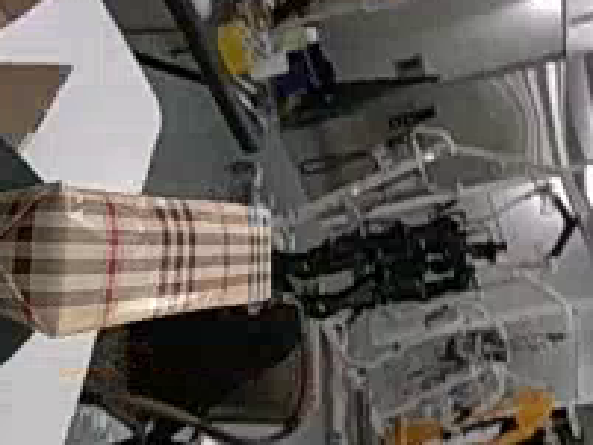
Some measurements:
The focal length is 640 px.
point (420, 366) camera depth (m) ... 5.28
depth gap point (576, 116) vs point (202, 178) (m) ... 2.15
further back: point (284, 405) or point (349, 54) ... point (349, 54)
